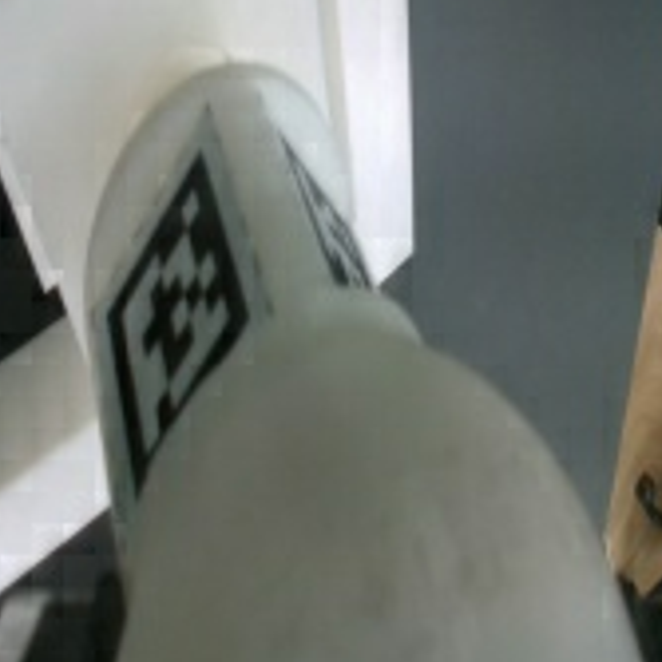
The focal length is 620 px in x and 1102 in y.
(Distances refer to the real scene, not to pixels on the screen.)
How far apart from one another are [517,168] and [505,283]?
0.119 feet

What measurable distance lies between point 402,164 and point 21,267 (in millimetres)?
114

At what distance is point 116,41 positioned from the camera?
102 millimetres

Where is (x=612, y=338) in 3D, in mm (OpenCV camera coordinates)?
(156, 2, 352)

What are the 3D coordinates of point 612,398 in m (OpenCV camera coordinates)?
(0.167, 0.022, 0.377)

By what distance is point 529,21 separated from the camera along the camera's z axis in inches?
9.31

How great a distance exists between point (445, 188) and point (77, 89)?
0.559 feet

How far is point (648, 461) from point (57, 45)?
246.1 centimetres

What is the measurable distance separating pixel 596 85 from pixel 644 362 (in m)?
1.913

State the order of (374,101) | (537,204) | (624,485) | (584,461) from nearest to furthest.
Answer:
1. (374,101)
2. (537,204)
3. (584,461)
4. (624,485)

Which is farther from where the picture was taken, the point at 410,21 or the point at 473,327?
the point at 473,327

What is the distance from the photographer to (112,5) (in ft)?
0.326

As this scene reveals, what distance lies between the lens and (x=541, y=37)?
242mm

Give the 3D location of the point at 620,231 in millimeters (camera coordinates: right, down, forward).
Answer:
(145, -28, 316)

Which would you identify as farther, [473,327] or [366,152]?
[473,327]

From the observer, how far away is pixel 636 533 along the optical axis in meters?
2.415

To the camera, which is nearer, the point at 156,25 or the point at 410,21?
the point at 156,25

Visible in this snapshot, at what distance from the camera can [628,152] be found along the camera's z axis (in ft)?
0.968

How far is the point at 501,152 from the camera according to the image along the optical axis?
256 mm

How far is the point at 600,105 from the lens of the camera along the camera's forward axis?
27.3 centimetres

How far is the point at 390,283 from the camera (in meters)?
0.255

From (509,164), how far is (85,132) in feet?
0.639

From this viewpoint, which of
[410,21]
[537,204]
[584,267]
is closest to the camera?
[410,21]
